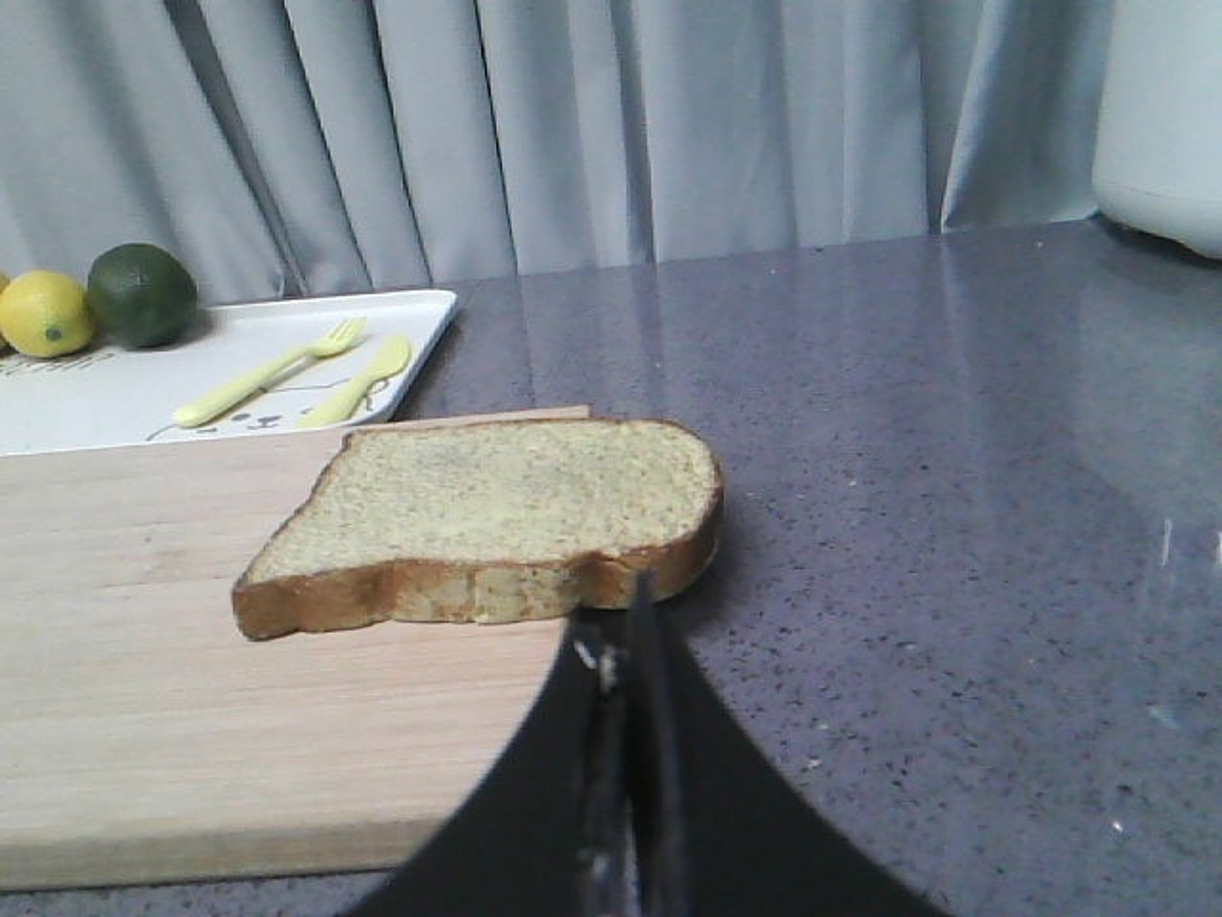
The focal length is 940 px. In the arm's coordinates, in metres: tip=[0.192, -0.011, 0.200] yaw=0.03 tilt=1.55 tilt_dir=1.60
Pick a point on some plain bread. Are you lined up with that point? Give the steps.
Plain bread: at (499, 518)
Where the gripper would land if lowered straight down: below the picture
Error right in the picture ≈ -0.046 m
Error up in the picture ≈ 0.169 m
Picture right, in the arm's axes = (cos(yaw), sin(yaw)) = (cos(0.03), sin(0.03)) = (1.000, 0.030)
Picture up, in the arm's axes = (-sin(yaw), cos(yaw)) = (-0.030, 1.000)
Move = error right * picture right + error up * picture up = -0.046 * (1.000, 0.030) + 0.169 * (-0.030, 1.000) = (-0.051, 0.168) m
Goal = tip + move = (0.192, -0.011) + (-0.051, 0.168) = (0.141, 0.157) m
Distance to move = sqrt((-0.051)^2 + 0.168^2) = 0.176 m
Lined up (within 0.02 m)? 0.176 >= 0.02, so no
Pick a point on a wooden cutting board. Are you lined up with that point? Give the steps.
Wooden cutting board: at (132, 648)
Where the gripper would land if lowered straight down: below the picture
Error right in the picture ≈ -0.156 m
Error up in the picture ≈ 0.141 m
Picture right, in the arm's axes = (cos(yaw), sin(yaw)) = (cos(0.03), sin(0.03)) = (1.000, 0.030)
Picture up, in the arm's axes = (-sin(yaw), cos(yaw)) = (-0.030, 1.000)
Move = error right * picture right + error up * picture up = -0.156 * (1.000, 0.030) + 0.141 * (-0.030, 1.000) = (-0.160, 0.136) m
Goal = tip + move = (0.192, -0.011) + (-0.160, 0.136) = (0.032, 0.125) m
Distance to move = sqrt((-0.160)^2 + 0.136^2) = 0.210 m
Lined up (within 0.02 m)? 0.210 >= 0.02, so no
